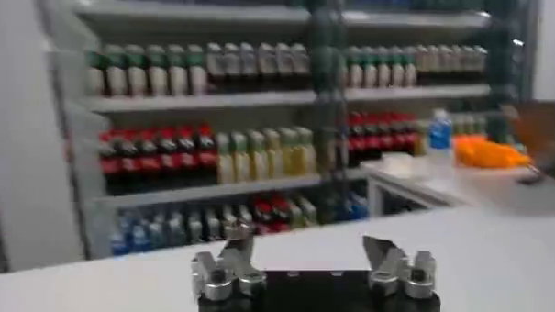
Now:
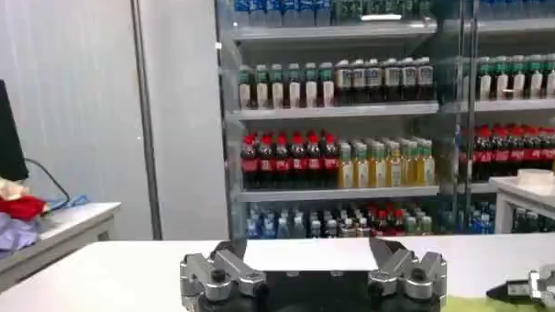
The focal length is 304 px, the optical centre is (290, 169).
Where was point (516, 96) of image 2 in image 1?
[382, 86]
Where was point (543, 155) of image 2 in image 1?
[407, 140]
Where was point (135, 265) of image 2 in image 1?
out of view
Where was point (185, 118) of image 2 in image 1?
[29, 111]
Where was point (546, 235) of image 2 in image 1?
[391, 219]
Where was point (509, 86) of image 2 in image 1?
[377, 77]
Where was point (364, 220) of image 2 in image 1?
[249, 216]
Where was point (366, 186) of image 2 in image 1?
[247, 180]
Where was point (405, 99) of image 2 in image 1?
[281, 88]
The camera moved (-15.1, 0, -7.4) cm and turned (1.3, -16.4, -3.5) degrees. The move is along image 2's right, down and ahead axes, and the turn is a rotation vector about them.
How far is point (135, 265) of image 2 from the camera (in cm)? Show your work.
Same point in image 1: out of view, so can't triangulate
Estimated depth ≈ 54.6 cm
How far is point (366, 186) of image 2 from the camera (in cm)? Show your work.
Same point in image 1: (247, 180)
Lens distortion: small
With the camera's turn undone = (247, 180) rotated by (-1.3, 16.4, 3.5) degrees = (334, 187)
Disparity in x = 334 − 366 = -32 px
Pixels from centre = 334 − 290 = 44 px
Depth = (focal length × move right − pixels from centre × move ahead) / disparity = (304 × (-15.1) − 44 × (-7.4)) / (-32) = (-4590.4 − (-325.6)) / (-32) = -4264.8 / (-32) = 133.3 cm
